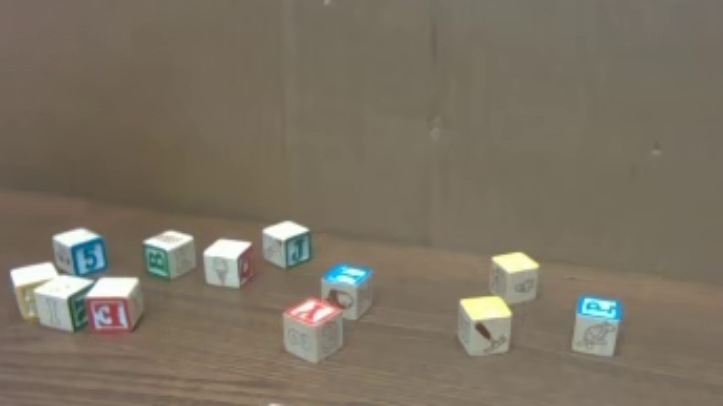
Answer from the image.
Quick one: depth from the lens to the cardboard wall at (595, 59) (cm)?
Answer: around 54.6 centimeters
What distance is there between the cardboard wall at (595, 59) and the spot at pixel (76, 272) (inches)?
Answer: around 18.1 inches
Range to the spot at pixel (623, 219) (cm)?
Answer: around 57.6 centimeters
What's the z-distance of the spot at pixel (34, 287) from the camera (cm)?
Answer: around 51.8 centimeters
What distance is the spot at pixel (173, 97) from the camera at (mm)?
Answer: around 718 millimeters
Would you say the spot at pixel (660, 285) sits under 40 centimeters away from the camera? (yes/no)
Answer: no
